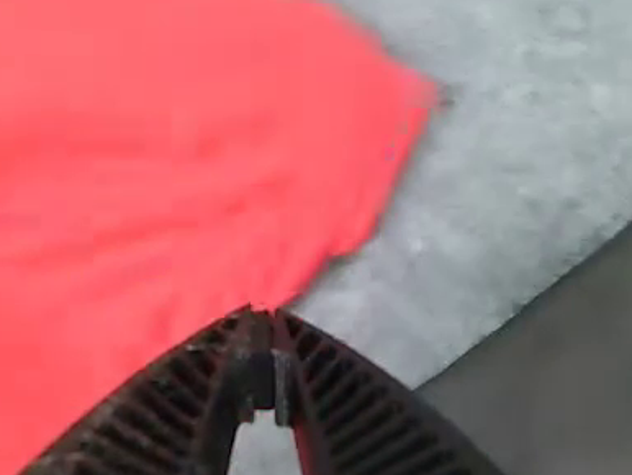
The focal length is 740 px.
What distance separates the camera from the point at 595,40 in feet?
0.72

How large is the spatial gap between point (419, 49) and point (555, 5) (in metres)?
0.04

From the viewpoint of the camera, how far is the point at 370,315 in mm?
237

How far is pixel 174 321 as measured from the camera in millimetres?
222

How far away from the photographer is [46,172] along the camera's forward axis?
0.699ft

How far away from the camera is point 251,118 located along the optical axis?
212 mm

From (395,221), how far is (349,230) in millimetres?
18

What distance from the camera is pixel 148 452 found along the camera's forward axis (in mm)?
96

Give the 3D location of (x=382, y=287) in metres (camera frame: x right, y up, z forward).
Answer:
(0.021, -0.016, 0.235)

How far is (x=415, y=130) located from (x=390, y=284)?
1.94 inches

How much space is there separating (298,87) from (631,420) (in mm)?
131

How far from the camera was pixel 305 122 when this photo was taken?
8.37 inches

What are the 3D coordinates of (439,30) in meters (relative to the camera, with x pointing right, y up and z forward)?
(0.036, 0.060, 0.214)

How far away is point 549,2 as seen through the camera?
0.706 ft
